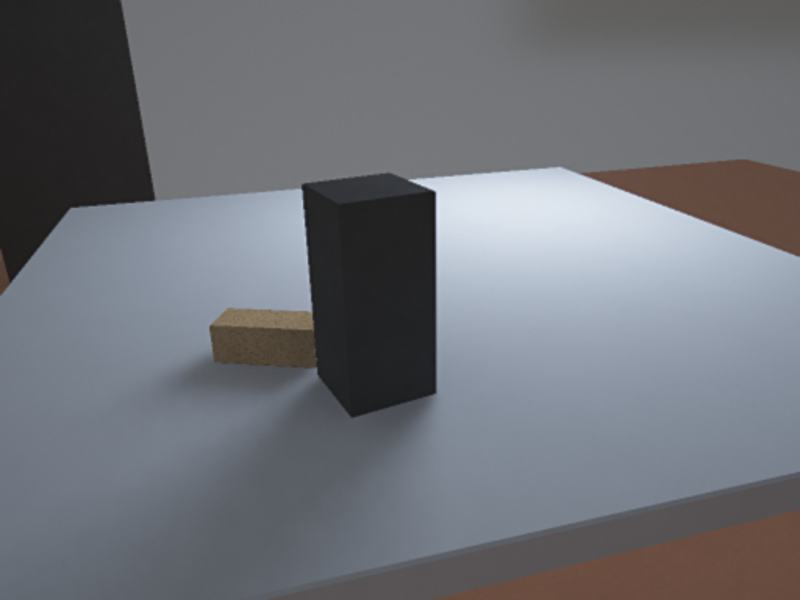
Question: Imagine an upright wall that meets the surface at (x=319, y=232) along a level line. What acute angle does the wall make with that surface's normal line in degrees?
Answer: 90

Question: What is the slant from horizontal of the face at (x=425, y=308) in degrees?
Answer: 90

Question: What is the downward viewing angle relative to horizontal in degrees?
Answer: 23

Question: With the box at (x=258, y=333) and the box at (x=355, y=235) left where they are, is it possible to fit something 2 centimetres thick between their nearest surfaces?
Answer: no

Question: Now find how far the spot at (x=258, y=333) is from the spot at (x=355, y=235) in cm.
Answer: 15

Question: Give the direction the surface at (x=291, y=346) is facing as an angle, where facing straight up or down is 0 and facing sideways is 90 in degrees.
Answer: 90

